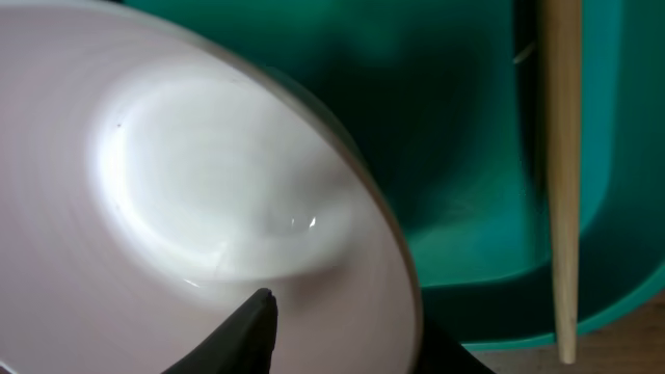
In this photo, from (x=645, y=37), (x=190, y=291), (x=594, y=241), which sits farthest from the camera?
(x=190, y=291)

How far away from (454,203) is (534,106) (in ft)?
0.110

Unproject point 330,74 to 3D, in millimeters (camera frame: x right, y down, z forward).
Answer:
(-1, -32, 92)

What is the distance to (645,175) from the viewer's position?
0.275 ft

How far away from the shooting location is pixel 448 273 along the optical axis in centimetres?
11.4

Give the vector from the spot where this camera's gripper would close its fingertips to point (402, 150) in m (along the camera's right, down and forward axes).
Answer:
(0.020, -0.046, 0.002)

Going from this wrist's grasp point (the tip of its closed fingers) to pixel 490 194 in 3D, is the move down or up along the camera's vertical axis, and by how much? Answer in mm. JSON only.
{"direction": "up", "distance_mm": 33}

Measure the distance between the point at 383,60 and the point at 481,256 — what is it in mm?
68

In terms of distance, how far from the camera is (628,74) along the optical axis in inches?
3.05

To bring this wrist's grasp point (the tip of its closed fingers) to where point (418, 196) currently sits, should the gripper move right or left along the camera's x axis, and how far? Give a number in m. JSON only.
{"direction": "right", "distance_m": 0.026}

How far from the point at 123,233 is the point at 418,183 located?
10.4 centimetres

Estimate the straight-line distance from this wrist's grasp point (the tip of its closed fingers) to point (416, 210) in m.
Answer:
0.039

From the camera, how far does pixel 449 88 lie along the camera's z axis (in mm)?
88

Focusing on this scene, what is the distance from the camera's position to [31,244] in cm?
10.6

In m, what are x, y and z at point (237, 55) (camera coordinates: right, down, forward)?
(-0.026, -0.036, 0.089)

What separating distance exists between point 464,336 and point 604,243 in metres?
0.051

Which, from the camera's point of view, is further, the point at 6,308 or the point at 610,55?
the point at 6,308

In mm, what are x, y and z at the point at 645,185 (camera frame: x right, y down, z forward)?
(79, -2, 85)

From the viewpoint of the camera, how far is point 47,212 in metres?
0.107

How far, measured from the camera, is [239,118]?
0.097 metres

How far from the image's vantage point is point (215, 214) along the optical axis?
11.5 cm

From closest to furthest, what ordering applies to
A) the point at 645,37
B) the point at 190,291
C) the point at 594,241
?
the point at 645,37, the point at 594,241, the point at 190,291

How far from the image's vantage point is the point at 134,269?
4.86 inches

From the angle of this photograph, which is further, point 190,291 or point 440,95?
point 190,291

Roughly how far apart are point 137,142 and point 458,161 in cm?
9.8

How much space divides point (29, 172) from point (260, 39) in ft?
0.268
